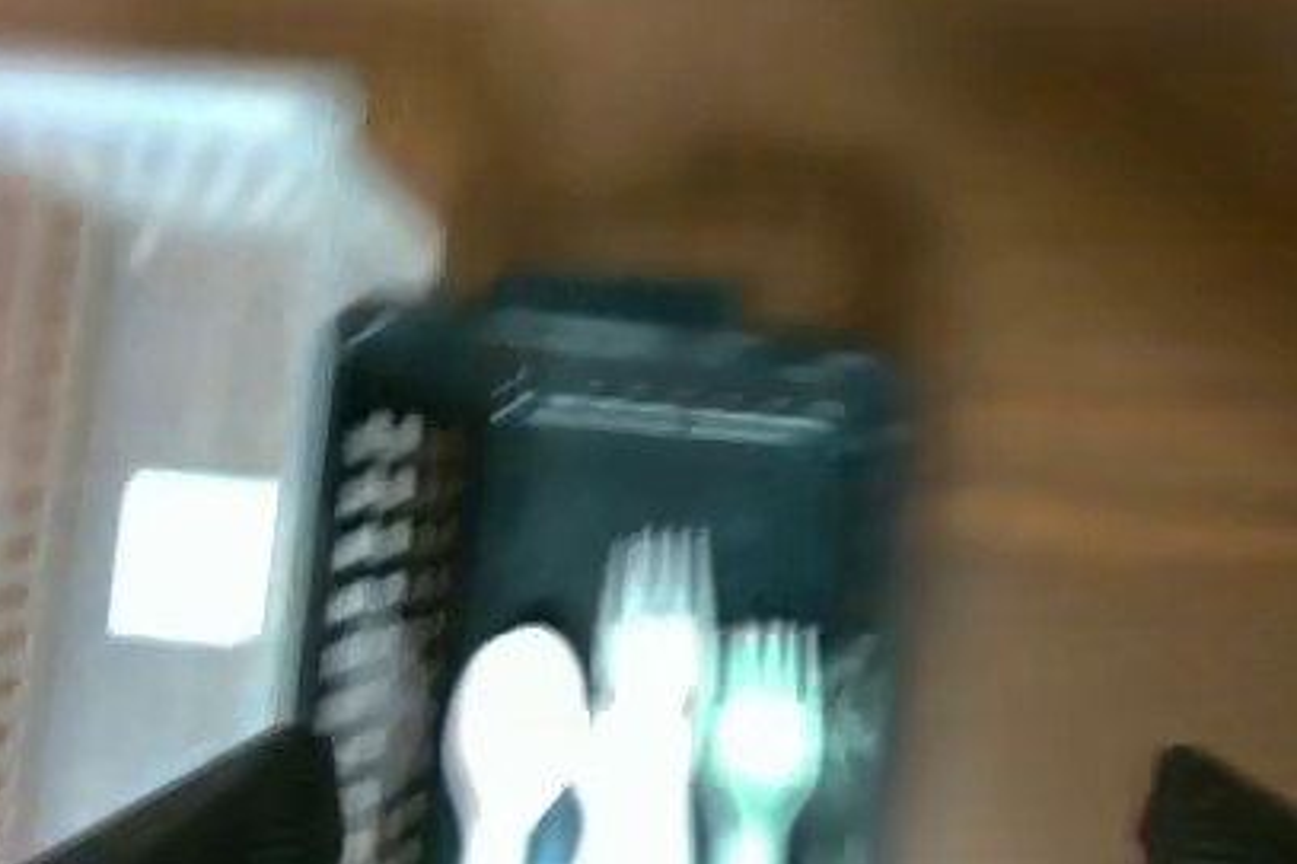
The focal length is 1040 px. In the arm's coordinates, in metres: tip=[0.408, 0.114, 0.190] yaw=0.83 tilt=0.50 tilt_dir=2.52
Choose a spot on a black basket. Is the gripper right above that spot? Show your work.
Black basket: at (568, 412)
Spot straight below the gripper: (778, 616)
Offset right in the picture: about -0.058 m
Offset up in the picture: about 0.056 m
Picture right, in the arm's axes = (cos(yaw), sin(yaw)) = (cos(0.83), sin(0.83)) = (0.675, 0.738)
Picture up, in the arm's axes = (-sin(yaw), cos(yaw)) = (-0.738, 0.675)
Move = offset right * picture right + offset up * picture up = -0.058 * (0.675, 0.738) + 0.056 * (-0.738, 0.675) = (-0.080, -0.005) m
New position = tip + move = (0.408, 0.114) + (-0.080, -0.005) = (0.328, 0.109) m
Length of the move = sqrt((-0.080)^2 + (-0.005)^2) = 0.080 m
Lined up (within 0.02 m)? 0.080 >= 0.02, so no
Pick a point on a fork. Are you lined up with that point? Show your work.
Fork: at (766, 728)
Spot straight below the gripper: (778, 616)
Offset right in the picture: about -0.002 m
Offset up in the picture: about -0.029 m
Picture right, in the arm's axes = (cos(yaw), sin(yaw)) = (cos(0.83), sin(0.83)) = (0.675, 0.738)
Picture up, in the arm's axes = (-sin(yaw), cos(yaw)) = (-0.738, 0.675)
Move = offset right * picture right + offset up * picture up = -0.002 * (0.675, 0.738) + (-0.029) * (-0.738, 0.675) = (0.020, -0.021) m
New position = tip + move = (0.408, 0.114) + (0.020, -0.021) = (0.428, 0.093) m
Length of the move = sqrt(0.020^2 + (-0.021)^2) = 0.029 m
Lined up (within 0.02 m)? 0.029 >= 0.02, so no
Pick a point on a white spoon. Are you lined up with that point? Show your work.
White spoon: at (521, 696)
Spot straight below the gripper: (778, 616)
Offset right in the picture: about -0.069 m
Offset up in the picture: about -0.022 m
Picture right, in the arm's axes = (cos(yaw), sin(yaw)) = (cos(0.83), sin(0.83)) = (0.675, 0.738)
Picture up, in the arm's axes = (-sin(yaw), cos(yaw)) = (-0.738, 0.675)
Move = offset right * picture right + offset up * picture up = -0.069 * (0.675, 0.738) + (-0.022) * (-0.738, 0.675) = (-0.030, -0.066) m
New position = tip + move = (0.408, 0.114) + (-0.030, -0.066) = (0.378, 0.048) m
Length of the move = sqrt((-0.030)^2 + (-0.066)^2) = 0.072 m
Lined up (within 0.02 m)? 0.072 >= 0.02, so no
